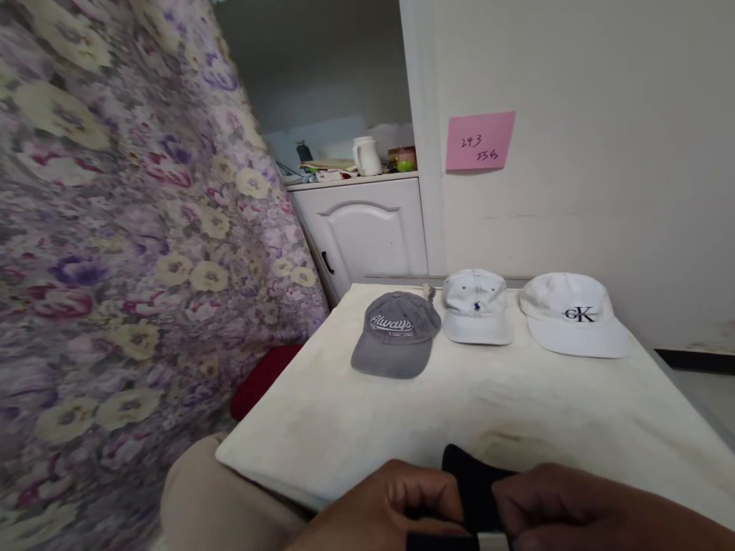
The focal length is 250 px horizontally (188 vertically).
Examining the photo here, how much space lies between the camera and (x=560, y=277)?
50.6 centimetres

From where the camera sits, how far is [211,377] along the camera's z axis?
70.8 cm

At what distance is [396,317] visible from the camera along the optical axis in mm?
521

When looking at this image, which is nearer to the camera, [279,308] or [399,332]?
[399,332]

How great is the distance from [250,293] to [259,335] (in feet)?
0.604

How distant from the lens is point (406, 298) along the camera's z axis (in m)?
0.556

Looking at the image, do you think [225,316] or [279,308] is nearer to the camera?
[225,316]

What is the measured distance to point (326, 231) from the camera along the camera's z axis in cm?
90.9

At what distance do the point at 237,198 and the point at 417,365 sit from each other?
2.406 feet

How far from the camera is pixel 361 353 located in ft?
1.684

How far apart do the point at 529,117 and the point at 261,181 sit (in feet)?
2.299

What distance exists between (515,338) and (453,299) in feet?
0.550

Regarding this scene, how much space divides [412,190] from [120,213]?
61.8 cm

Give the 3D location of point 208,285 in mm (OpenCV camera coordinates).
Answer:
(-381, 32, 642)

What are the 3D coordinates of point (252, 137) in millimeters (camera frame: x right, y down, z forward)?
(-292, -472, 667)

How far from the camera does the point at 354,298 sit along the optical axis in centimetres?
75.7

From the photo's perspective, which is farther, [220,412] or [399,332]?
[220,412]

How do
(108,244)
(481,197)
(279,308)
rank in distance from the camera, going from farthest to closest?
(279,308), (481,197), (108,244)

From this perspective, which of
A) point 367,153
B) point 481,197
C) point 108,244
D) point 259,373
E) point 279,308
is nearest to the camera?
point 108,244

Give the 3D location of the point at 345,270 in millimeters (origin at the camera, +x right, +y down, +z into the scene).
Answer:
(-81, -28, 996)

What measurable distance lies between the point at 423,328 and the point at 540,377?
0.753ft

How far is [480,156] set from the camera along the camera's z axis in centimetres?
55.9

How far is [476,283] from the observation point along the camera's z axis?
0.548 m
